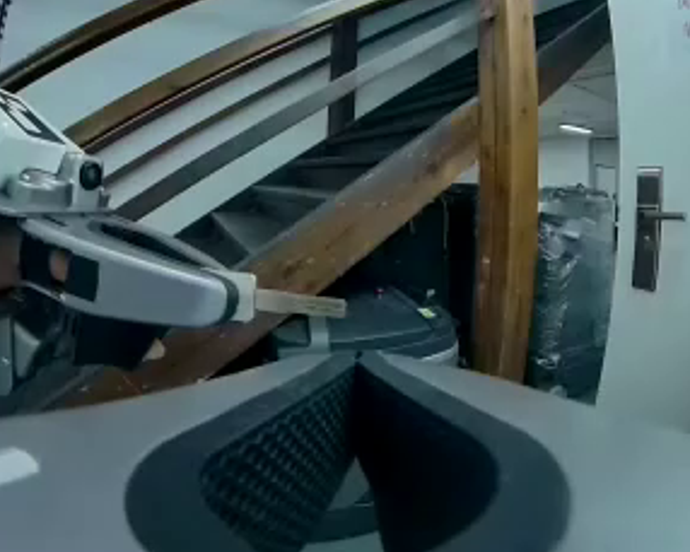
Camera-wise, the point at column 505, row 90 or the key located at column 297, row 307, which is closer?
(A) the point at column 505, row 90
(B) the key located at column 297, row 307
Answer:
(B) the key located at column 297, row 307
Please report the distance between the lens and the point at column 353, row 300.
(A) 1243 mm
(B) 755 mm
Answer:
(A) 1243 mm
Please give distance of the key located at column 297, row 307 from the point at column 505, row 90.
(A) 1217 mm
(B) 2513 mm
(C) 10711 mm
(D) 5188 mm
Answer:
(A) 1217 mm
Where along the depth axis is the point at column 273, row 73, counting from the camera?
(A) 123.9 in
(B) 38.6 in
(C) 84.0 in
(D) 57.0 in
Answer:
(C) 84.0 in
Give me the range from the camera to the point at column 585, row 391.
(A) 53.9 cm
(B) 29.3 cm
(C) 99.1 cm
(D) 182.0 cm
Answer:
(D) 182.0 cm
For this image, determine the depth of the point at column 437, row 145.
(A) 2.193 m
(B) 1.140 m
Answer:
(B) 1.140 m
